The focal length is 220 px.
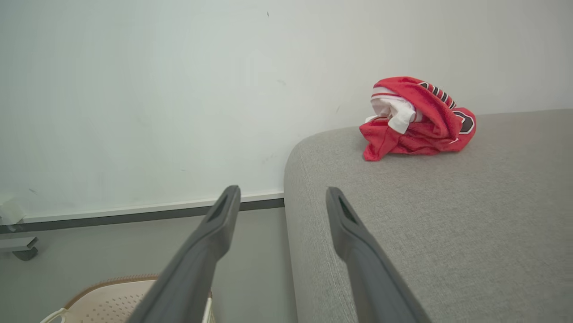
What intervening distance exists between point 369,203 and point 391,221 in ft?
0.131

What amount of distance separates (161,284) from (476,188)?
13.76 inches

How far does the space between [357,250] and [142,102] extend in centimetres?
72.0

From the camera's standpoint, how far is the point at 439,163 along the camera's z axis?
1.057ft

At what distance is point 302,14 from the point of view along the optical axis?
520 mm

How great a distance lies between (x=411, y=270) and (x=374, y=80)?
562 mm

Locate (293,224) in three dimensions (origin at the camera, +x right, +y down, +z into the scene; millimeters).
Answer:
(16, 79, 380)

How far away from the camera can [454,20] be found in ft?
1.773

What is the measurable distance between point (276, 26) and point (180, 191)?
1.961 feet

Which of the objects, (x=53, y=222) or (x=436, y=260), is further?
(x=53, y=222)

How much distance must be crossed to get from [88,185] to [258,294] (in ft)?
2.254

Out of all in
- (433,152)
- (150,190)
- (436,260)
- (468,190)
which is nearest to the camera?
(436,260)

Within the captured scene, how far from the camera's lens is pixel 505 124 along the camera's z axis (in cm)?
39.6

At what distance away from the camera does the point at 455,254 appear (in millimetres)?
210

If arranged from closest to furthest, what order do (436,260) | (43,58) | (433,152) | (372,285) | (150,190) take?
(372,285), (436,260), (433,152), (43,58), (150,190)

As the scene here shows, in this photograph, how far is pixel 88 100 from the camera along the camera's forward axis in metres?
0.590

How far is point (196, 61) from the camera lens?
0.560 m

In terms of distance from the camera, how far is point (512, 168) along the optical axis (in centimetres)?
28.6

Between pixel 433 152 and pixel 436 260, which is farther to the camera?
pixel 433 152

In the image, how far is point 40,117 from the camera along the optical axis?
23.72 inches

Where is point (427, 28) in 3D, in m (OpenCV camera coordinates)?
(0.374, -0.397, 0.548)

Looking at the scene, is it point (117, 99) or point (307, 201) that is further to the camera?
point (117, 99)

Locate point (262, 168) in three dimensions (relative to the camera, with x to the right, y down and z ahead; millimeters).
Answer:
(-77, -39, 742)
